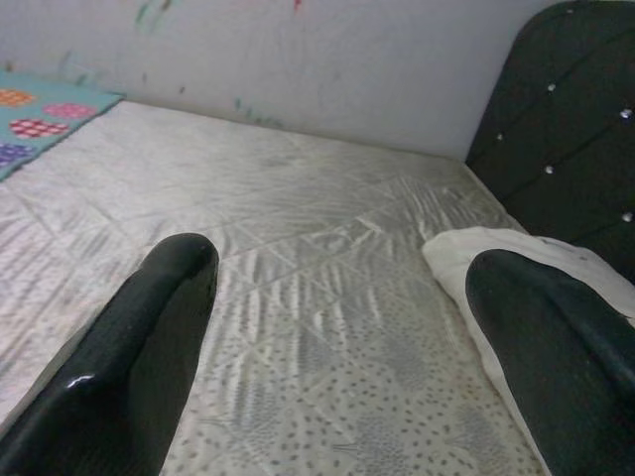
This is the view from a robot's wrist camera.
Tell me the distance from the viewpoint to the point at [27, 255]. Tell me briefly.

Its depth is about 64.8 centimeters.

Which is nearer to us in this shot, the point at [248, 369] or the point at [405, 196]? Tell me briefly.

It's the point at [248, 369].

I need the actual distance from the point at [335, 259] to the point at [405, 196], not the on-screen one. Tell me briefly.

42.7 centimeters or so.

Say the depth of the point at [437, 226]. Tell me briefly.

103.9 centimeters or so.

